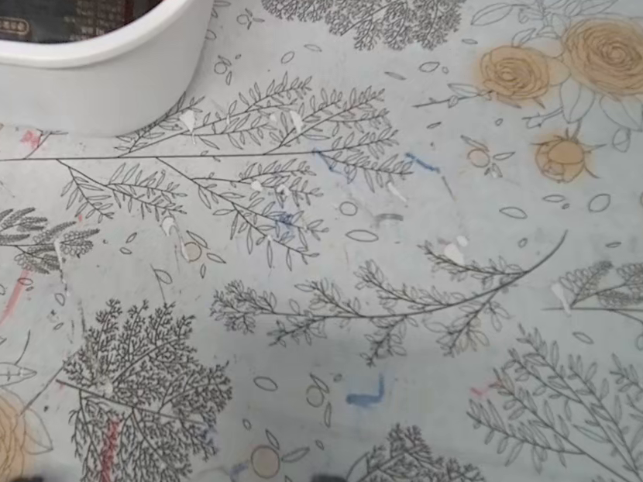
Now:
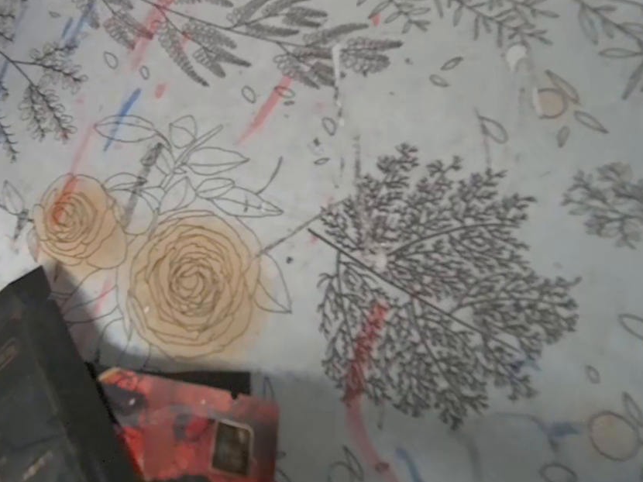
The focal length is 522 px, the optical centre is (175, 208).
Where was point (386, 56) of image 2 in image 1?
[90, 240]
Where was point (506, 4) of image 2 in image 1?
[157, 192]
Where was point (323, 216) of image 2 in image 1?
[65, 367]
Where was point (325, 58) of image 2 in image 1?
[50, 250]
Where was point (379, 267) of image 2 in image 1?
[108, 393]
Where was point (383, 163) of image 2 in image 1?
[100, 316]
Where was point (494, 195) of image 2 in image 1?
[171, 320]
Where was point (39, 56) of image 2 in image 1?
out of view
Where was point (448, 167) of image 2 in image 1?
[141, 309]
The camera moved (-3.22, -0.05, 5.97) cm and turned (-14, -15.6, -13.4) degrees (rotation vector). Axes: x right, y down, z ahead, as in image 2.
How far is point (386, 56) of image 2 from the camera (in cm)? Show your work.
Same point in image 1: (90, 240)
Lens distortion: small, but non-square pixels can throw off triangulation
Depth ≈ 14.5 cm
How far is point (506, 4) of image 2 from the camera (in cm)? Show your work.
Same point in image 1: (157, 192)
Lens distortion: small, but non-square pixels can throw off triangulation
Depth ≈ 13.9 cm
